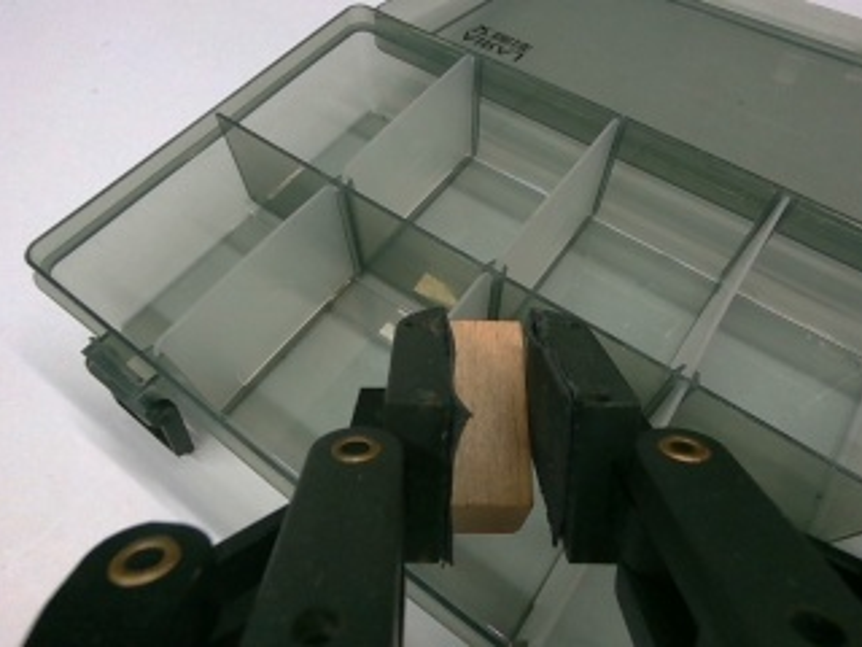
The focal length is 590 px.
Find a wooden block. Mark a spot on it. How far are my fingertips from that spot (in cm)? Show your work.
Where the fingertips would meet: pixel (483, 367), depth: about 11.2 cm
Wooden block: pixel (491, 497), depth: about 8.9 cm
Forward = object depth - fingertip depth = 8.9 - 11.2 = -2.3 cm
Right of the fingertips: about -0.1 cm
Down from the fingertips: about 1.8 cm
Straight-line distance = sqrt(forward^2 + right^2 + down^2) = sqrt((-2.3)^2 + (-0.1)^2 + 1.8^2) = 2.9 cm
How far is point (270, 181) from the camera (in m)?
0.177
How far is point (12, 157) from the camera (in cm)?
21.7
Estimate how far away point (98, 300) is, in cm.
16.3
